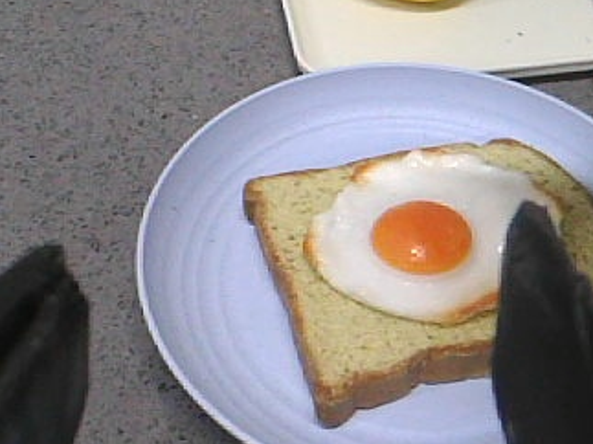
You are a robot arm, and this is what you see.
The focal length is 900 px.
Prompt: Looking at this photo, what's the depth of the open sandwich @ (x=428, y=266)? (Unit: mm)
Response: 353 mm

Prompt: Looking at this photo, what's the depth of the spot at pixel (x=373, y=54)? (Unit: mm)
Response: 498 mm

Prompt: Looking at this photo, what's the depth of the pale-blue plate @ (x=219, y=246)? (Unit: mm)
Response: 397 mm

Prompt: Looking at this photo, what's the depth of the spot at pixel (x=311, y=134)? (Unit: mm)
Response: 439 mm

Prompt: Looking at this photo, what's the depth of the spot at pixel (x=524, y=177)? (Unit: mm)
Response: 392 mm

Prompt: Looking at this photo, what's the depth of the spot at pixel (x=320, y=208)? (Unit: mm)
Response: 389 mm

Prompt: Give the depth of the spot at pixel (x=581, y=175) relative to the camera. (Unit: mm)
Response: 409 mm

